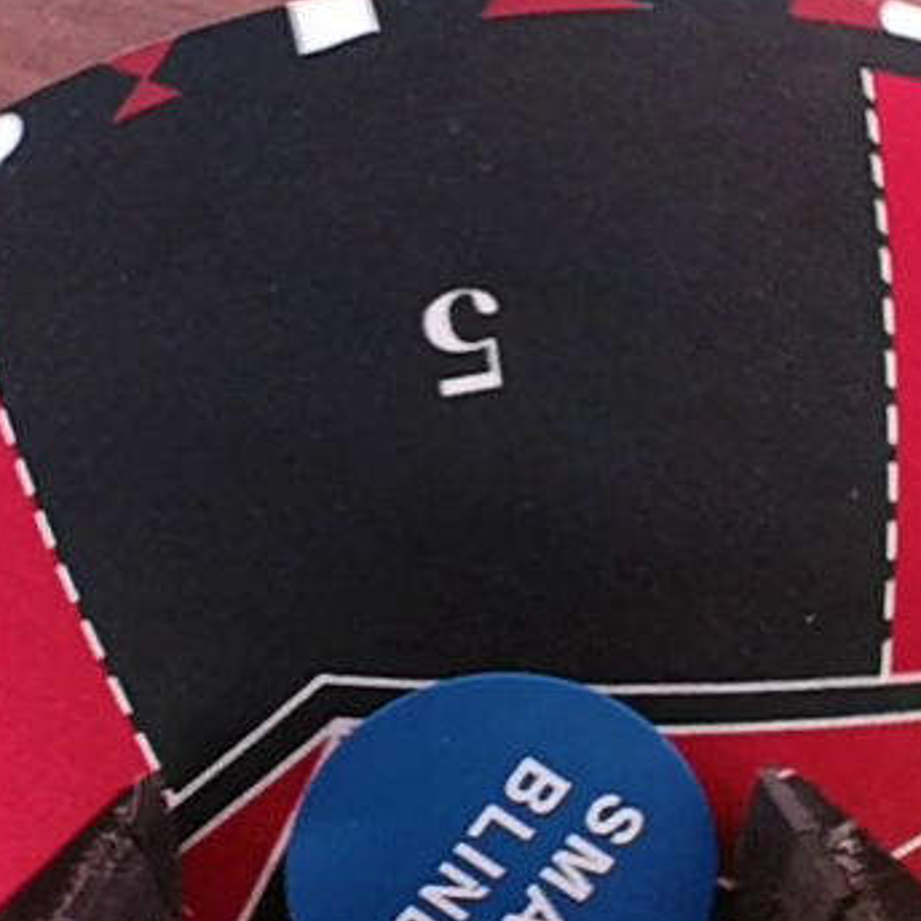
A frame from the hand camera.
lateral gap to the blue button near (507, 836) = Right: 4 millimeters.
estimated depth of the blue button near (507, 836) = 91 millimeters.
